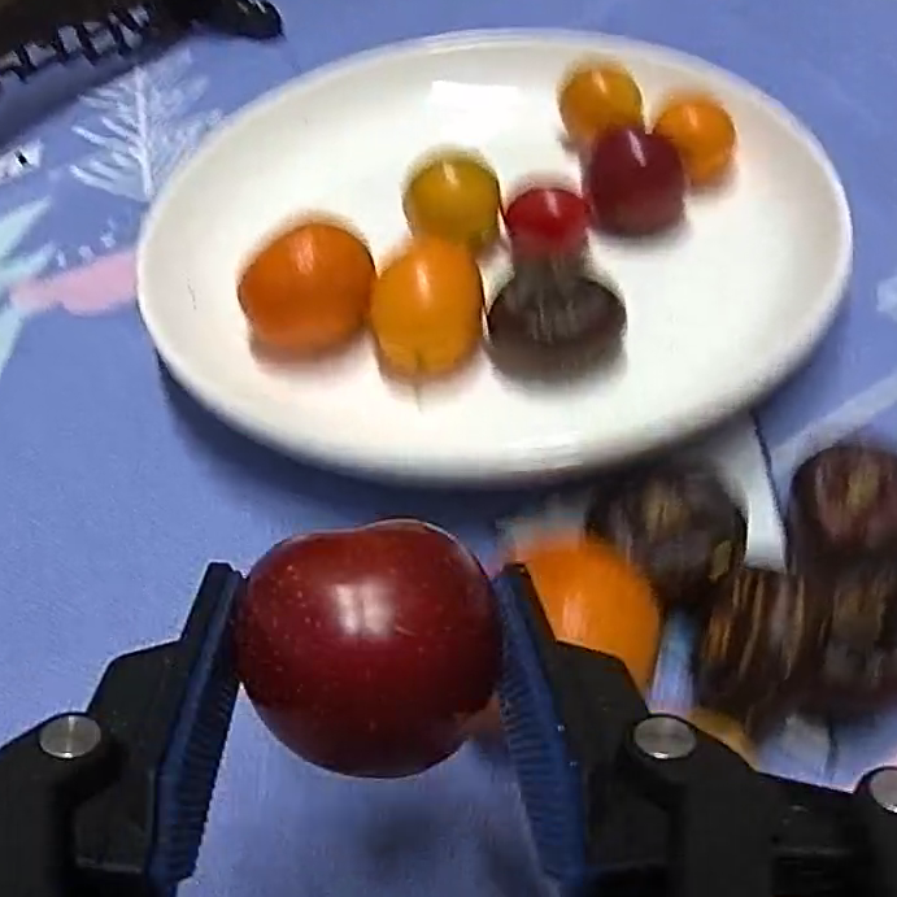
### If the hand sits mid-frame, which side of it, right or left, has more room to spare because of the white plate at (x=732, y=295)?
left

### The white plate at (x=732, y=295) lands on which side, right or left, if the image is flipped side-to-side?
left

